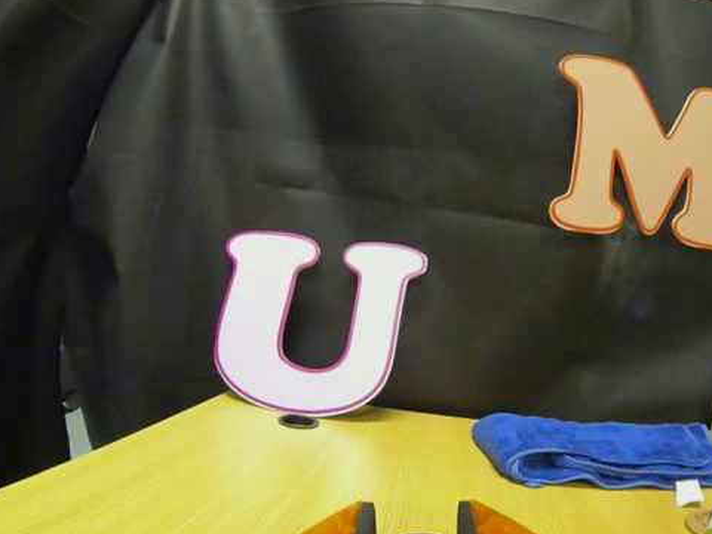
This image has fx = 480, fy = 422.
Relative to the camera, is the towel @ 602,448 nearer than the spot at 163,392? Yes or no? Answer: Yes
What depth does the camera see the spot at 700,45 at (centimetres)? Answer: It's 65.2 cm away.
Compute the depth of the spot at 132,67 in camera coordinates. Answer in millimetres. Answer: It's about 740 mm away.
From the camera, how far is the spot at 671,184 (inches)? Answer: Somewhere near 25.6 in.
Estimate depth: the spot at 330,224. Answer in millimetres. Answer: It's about 793 mm away.
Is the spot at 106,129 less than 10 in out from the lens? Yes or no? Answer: No
